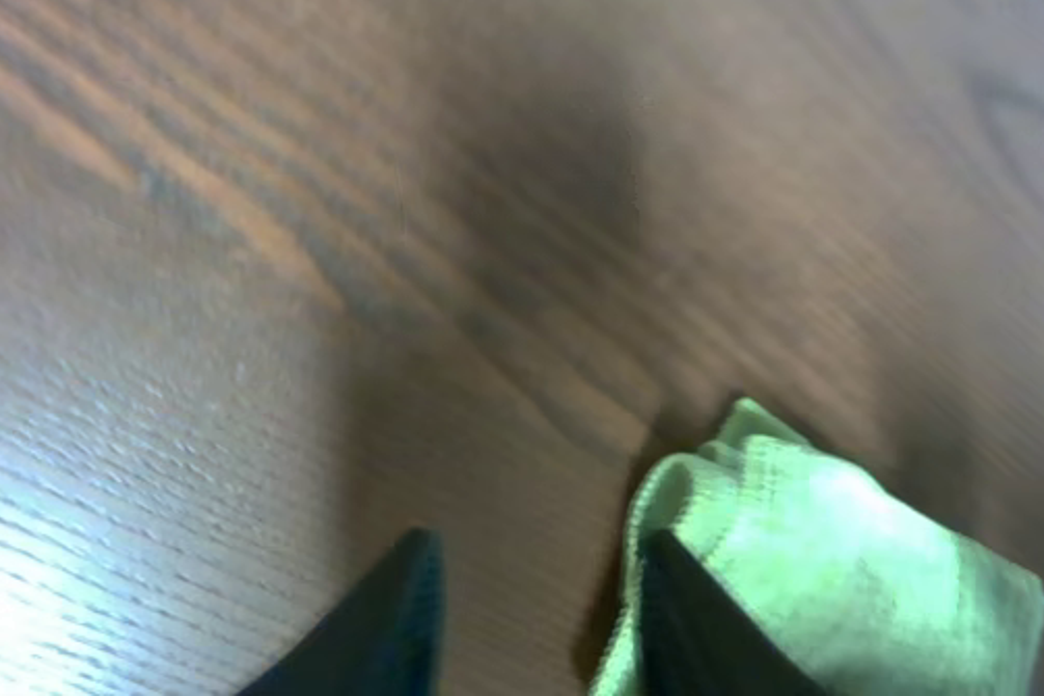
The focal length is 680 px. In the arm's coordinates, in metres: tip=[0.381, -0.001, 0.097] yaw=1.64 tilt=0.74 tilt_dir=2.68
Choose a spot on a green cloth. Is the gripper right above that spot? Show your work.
Green cloth: at (889, 603)
Spot straight below the gripper: (370, 498)
Offset right in the image: about 0.148 m
Offset up in the image: about -0.031 m
Image right, in the arm's axes = (cos(yaw), sin(yaw)) = (cos(1.64), sin(1.64)) = (-0.069, 0.998)
Image up, in the arm's axes = (-sin(yaw), cos(yaw)) = (-0.998, -0.069)
Move = offset right * image right + offset up * image up = 0.148 * (-0.069, 0.998) + (-0.031) * (-0.998, -0.069) = (0.021, 0.150) m
Goal = tip + move = (0.381, -0.001) + (0.021, 0.150) = (0.402, 0.149) m
Length of the move = sqrt(0.021^2 + 0.150^2) = 0.151 m
Lined up (within 0.02 m)? 0.151 >= 0.02, so no
